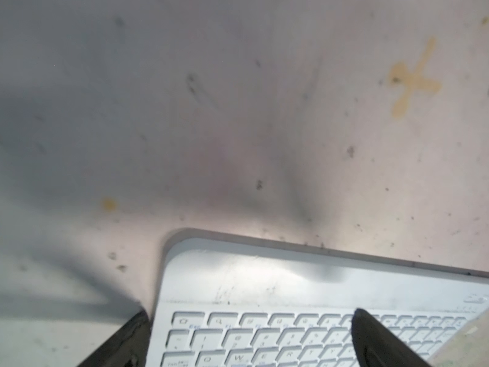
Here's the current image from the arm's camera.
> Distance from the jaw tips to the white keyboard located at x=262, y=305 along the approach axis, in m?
Still 0.008 m.
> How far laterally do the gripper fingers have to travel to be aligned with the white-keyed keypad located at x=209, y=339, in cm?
It comes to 2.2 cm to the left.
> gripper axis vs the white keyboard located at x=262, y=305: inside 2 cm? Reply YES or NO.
YES
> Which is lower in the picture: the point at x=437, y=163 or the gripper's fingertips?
In the picture, the gripper's fingertips appear lower than the point at x=437, y=163.
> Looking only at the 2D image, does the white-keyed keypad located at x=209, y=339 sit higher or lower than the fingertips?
The white-keyed keypad located at x=209, y=339 is lower in the 2D image.
